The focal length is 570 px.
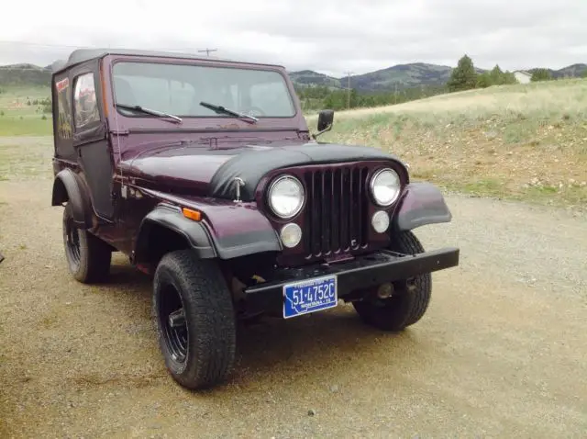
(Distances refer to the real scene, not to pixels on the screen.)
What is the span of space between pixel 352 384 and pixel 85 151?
273 centimetres

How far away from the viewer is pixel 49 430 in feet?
9.05

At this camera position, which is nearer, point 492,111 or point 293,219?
point 293,219

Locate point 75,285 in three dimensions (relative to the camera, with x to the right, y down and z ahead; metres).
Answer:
(-1.95, 0.59, 5.09)

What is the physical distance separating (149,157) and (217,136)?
59 centimetres

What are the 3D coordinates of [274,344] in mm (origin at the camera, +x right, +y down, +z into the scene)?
(-125, 831, 3777)

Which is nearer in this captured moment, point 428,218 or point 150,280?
point 428,218

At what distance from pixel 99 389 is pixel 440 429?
1.84m

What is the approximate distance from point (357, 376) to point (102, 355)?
5.31 ft

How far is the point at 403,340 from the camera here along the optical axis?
3.83 metres

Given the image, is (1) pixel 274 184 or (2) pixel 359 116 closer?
(1) pixel 274 184

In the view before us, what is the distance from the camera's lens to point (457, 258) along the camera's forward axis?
133 inches

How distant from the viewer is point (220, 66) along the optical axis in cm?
442

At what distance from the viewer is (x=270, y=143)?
4066 millimetres

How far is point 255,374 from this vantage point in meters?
3.37

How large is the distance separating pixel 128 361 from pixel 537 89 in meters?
28.4

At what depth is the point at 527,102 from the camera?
1945 centimetres

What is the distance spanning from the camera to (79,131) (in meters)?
4.54

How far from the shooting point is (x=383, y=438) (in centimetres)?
271

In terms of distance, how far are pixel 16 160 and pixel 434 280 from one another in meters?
17.6

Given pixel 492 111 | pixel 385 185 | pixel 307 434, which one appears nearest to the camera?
pixel 307 434

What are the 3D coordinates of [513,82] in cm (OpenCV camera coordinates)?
(2672, -1668, 6919)

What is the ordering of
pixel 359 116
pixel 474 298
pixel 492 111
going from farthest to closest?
pixel 359 116
pixel 492 111
pixel 474 298
